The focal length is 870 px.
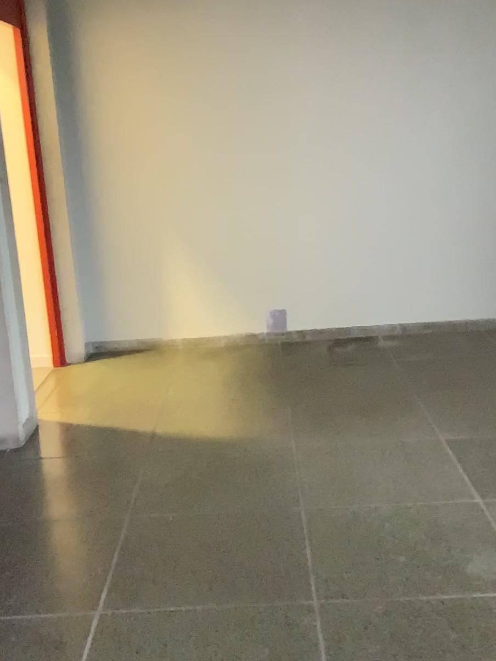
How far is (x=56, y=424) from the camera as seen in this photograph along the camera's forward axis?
4428 millimetres

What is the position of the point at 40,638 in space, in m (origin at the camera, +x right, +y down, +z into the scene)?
(-0.62, 0.92, 2.60)

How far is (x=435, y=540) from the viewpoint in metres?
3.07

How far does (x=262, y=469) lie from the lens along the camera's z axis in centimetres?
377

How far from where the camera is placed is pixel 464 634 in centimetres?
251

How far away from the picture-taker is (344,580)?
9.29 feet

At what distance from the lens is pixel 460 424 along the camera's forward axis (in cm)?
416

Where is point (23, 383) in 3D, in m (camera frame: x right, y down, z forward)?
(-1.11, 0.26, 4.31)

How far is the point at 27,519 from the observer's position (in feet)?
11.2

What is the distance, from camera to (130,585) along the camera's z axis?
2.88m

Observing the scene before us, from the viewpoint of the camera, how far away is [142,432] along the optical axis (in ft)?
14.0
